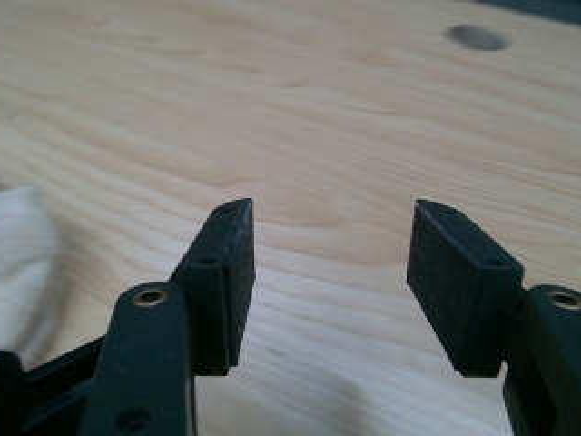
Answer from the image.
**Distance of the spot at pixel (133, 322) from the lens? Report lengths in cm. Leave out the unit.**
6.2

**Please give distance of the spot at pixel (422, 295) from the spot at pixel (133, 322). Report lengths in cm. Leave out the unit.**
6.6

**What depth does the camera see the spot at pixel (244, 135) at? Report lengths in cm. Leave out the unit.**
21.5

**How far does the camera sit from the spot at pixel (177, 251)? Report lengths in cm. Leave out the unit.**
16.1

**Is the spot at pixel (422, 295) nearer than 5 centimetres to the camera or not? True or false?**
False

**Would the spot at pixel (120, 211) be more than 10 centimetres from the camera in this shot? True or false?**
True

